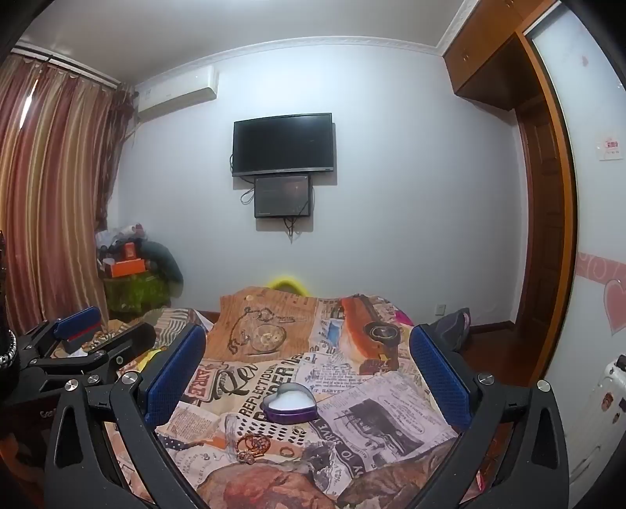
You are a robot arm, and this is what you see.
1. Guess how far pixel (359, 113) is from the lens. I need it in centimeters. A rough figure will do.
Roughly 151 cm from the viewpoint.
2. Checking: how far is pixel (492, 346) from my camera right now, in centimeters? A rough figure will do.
Depth: 142 cm.
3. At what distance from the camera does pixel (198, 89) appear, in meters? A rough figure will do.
I'd say 1.46 m.
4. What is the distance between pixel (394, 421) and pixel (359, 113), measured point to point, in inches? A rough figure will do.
Around 71 in.
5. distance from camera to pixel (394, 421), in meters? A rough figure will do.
Roughly 0.34 m from the viewpoint.
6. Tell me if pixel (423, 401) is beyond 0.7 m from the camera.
No
